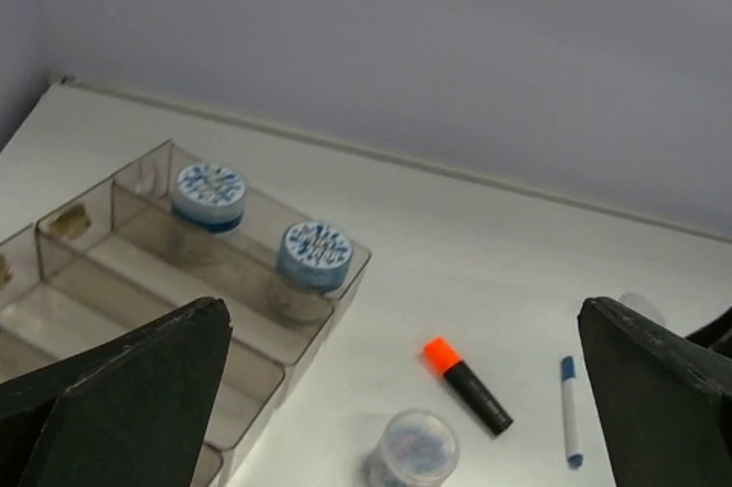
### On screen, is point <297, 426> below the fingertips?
yes

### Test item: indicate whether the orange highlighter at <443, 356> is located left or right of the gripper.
right

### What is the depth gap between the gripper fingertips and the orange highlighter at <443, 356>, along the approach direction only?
about 18.7 centimeters

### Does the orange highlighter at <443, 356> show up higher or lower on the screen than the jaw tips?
lower

